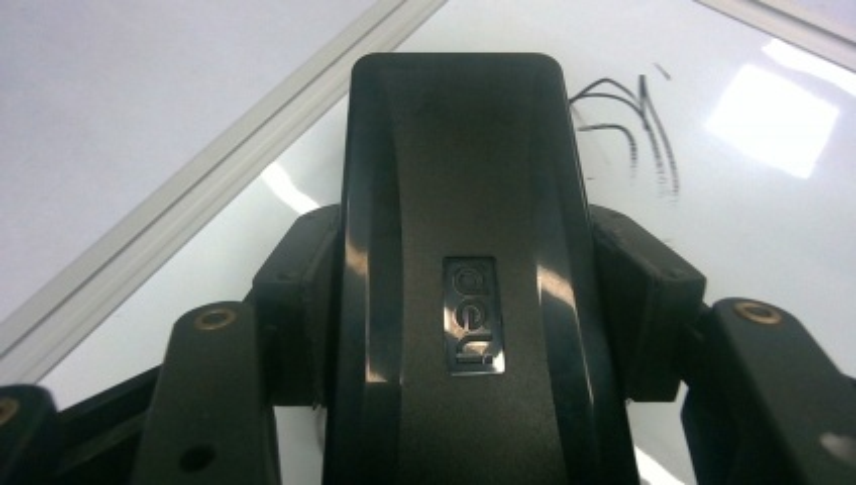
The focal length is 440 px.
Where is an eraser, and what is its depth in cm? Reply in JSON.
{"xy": [459, 263], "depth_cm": 7.6}
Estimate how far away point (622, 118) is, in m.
0.13
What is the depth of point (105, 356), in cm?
10.9
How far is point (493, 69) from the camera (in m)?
0.09
